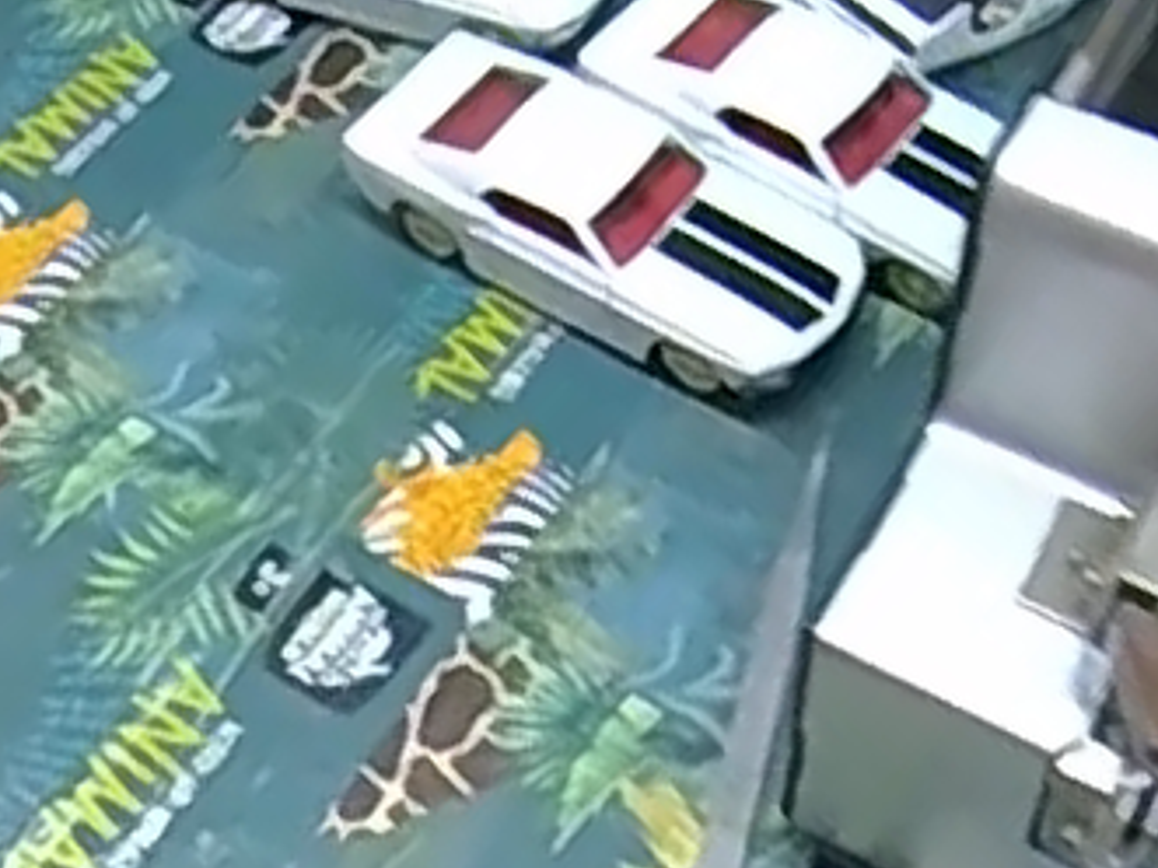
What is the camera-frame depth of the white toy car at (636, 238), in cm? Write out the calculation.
Opposite edges: (376, 99), (837, 337)
Real size across the line of sight: about 12.8 cm
Size in pixels = sqrt((837 - 376)^2 + (337 - 99)^2) = 519 px
Focal length: about 2020 px
Distance from the camera = focal length * real size / size in pixels = 2020 * 12.8 / 519 = 49.8 cm
